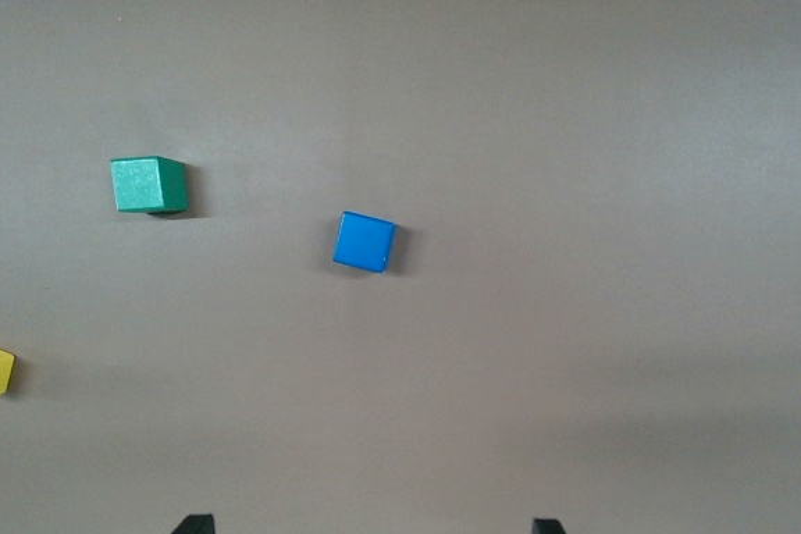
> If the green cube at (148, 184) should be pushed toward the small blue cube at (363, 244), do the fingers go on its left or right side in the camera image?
left
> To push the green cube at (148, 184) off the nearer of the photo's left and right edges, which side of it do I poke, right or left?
right
